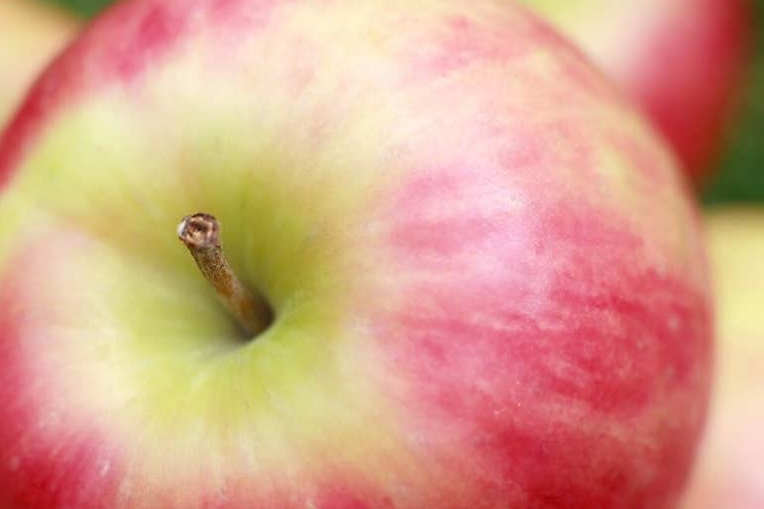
what is distance of the apple located at (363, 375) to the camera
Roughly is fine. -> 0.20 m.
Give the depth of the apple stem located at (222, 273) relative to the camera. Roughly is fine. -> 0.20 m.
Find the depth of the spot at (557, 308). Roughly is fine. -> 0.21 m.
Compute the depth of the spot at (66, 472) in camera coordinates. Roughly is fine. -> 0.21 m.
Find the depth of the spot at (33, 400). Roughly is fine. -> 0.21 m.
I want to know how far the spot at (643, 488) is from the camera. Roughly is fine. -> 0.22 m.
